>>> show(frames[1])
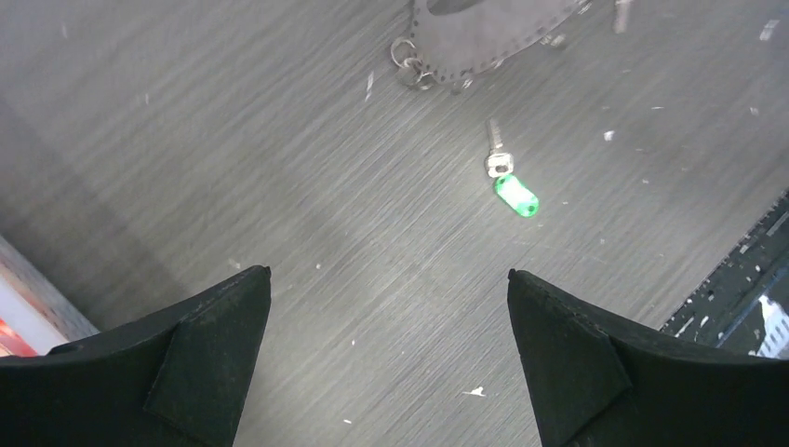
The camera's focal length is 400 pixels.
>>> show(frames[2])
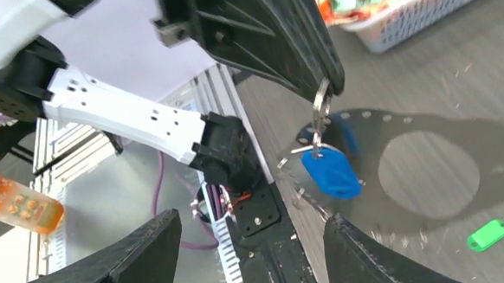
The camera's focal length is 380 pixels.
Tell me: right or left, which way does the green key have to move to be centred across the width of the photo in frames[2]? left
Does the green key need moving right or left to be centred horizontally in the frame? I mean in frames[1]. left
